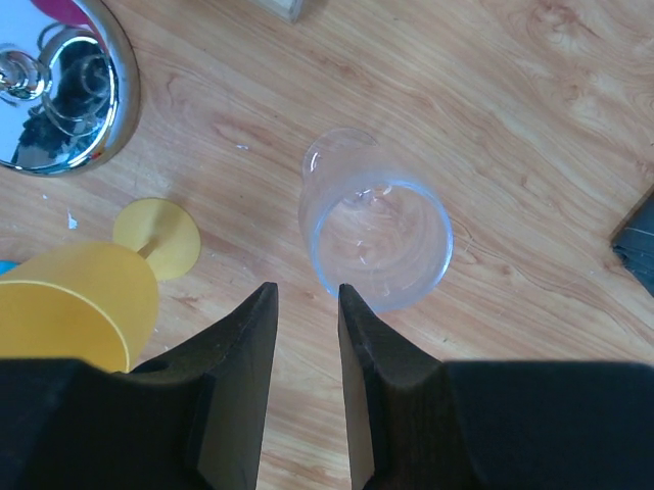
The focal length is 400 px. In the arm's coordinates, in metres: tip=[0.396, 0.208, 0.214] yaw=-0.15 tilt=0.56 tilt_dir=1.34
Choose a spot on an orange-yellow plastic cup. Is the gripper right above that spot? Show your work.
Orange-yellow plastic cup: pixel (92, 322)
Where the gripper would land: (304, 198)
Gap right in the image ≈ -0.111 m
Gap up in the image ≈ -0.039 m
Image right, in the arm's axes = (cos(yaw), sin(yaw)) = (cos(-0.15), sin(-0.15)) = (0.989, -0.149)
Image up, in the arm's axes = (-sin(yaw), cos(yaw)) = (0.149, 0.989)
Move = gap right × image right + gap up × image up = -0.111 × (0.989, -0.149) + (-0.039) × (0.149, 0.989) = (-0.116, -0.022) m
Target = tip + move = (0.396, 0.208) + (-0.116, -0.022) = (0.280, 0.186) m
Length of the move = √((-0.116)² + (-0.022)²) = 0.118 m
Lined up (within 0.02 m)? 0.118 ≥ 0.02, so no
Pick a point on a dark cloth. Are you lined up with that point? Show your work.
Dark cloth: pixel (635, 242)
Where the gripper would land: (304, 198)
Gap right in the image ≈ 0.287 m
Gap up in the image ≈ -0.040 m
Image right, in the arm's axes = (cos(yaw), sin(yaw)) = (cos(-0.15), sin(-0.15)) = (0.989, -0.149)
Image up, in the arm's axes = (-sin(yaw), cos(yaw)) = (0.149, 0.989)
Move = gap right × image right + gap up × image up = 0.287 × (0.989, -0.149) + (-0.040) × (0.149, 0.989) = (0.278, -0.082) m
Target = tip + move = (0.396, 0.208) + (0.278, -0.082) = (0.674, 0.126) m
Length of the move = √(0.278² + (-0.082)²) = 0.290 m
Lined up (within 0.02 m)? 0.290 ≥ 0.02, so no
